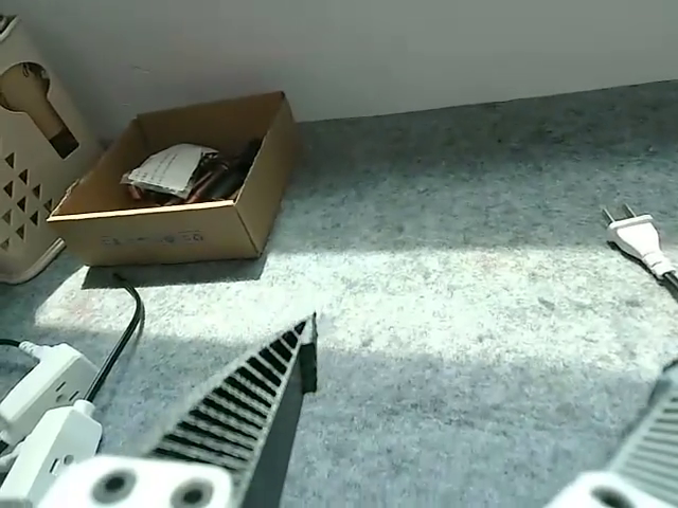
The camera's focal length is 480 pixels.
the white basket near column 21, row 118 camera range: 0.364 m
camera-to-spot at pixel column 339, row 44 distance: 0.403 m
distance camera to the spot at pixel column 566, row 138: 0.352 m
